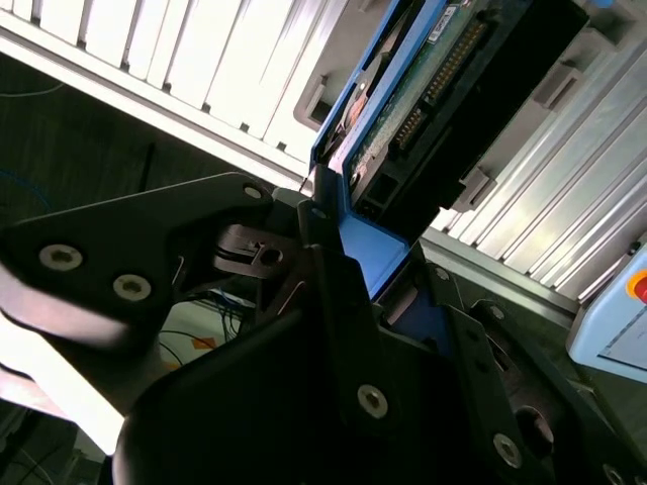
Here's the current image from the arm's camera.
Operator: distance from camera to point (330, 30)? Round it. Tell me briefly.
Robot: Estimated at 34 centimeters.
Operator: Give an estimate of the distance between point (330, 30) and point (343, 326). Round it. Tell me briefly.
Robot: 33 centimeters
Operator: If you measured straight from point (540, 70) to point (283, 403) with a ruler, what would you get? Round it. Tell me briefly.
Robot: Roughly 11 centimeters.
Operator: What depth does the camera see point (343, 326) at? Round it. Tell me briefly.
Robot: It's about 8 centimeters away.
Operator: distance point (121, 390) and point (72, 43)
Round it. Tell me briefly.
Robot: About 40 centimeters.
